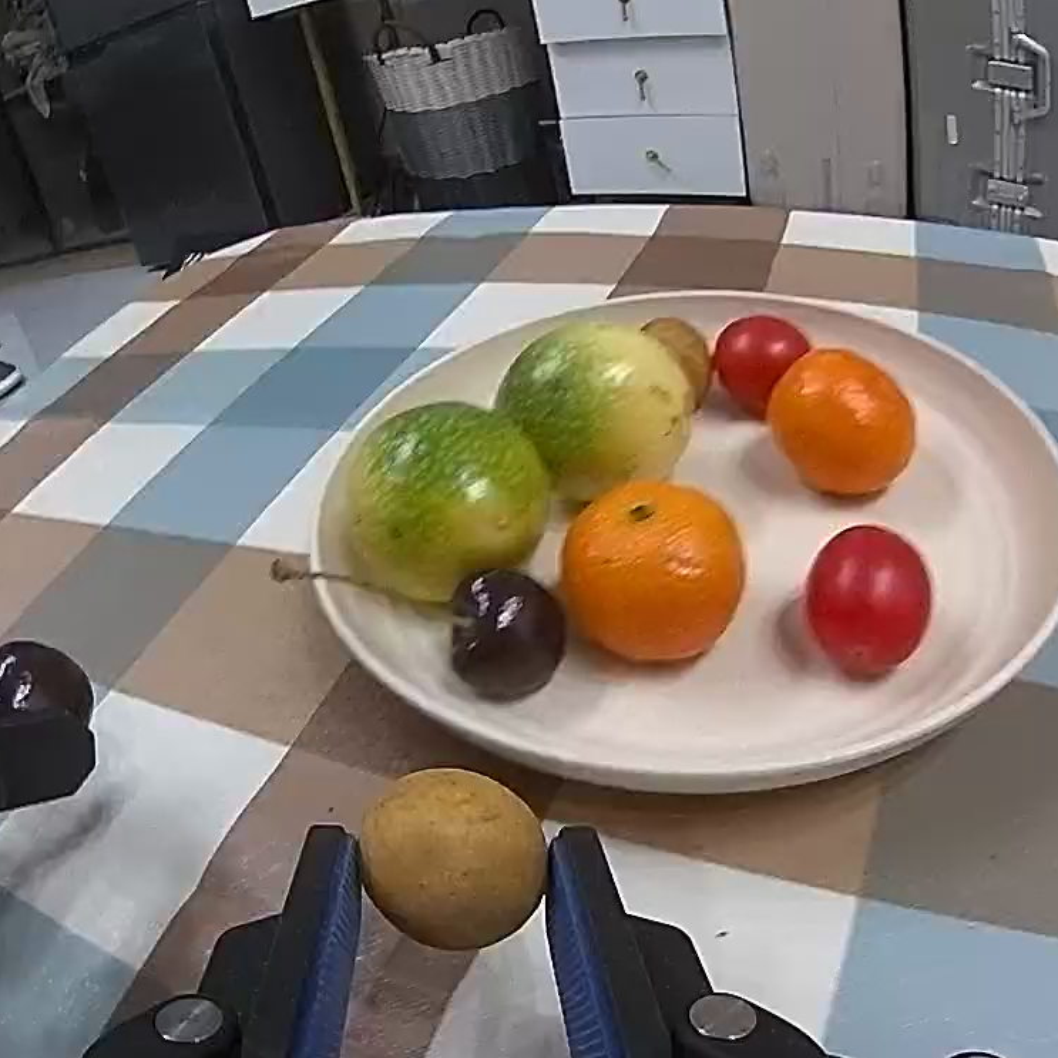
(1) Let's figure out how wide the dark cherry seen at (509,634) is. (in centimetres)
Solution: 3
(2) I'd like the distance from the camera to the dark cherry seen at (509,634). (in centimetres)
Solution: 20
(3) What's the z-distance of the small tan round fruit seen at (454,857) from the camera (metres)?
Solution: 0.11
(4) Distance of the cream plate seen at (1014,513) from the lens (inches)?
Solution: 8
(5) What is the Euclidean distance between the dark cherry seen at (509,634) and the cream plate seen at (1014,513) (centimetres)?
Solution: 15
